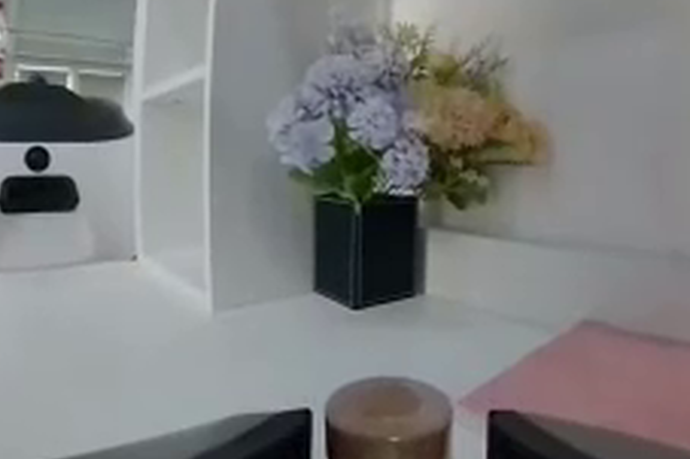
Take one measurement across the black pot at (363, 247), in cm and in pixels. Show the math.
Real size ≈ 11.6 cm
Edge pixels: (314, 253), (420, 253)
Size in pixels = 420 − 314 = 106 px
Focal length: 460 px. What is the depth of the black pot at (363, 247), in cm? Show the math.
Depth = focal length × real size / size in pixels = 460 × 11.6 / 106 = 50.3 cm
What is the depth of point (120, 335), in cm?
36.2
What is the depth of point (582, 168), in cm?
42.0
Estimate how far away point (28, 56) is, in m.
3.554
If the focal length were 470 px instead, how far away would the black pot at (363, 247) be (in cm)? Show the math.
Depth = focal length × real size / size in pixels = 470 × 11.6 / 106 = 51.4 cm
